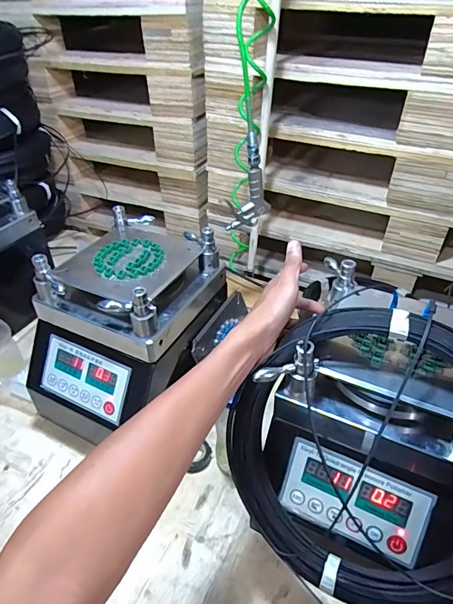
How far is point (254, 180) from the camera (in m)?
0.754
